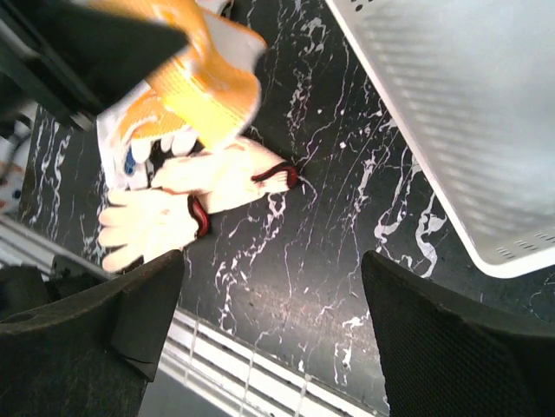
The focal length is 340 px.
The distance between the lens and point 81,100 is 21.5 cm.
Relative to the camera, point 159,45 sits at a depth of 23.5 cm.
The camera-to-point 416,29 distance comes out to 33.7 cm.
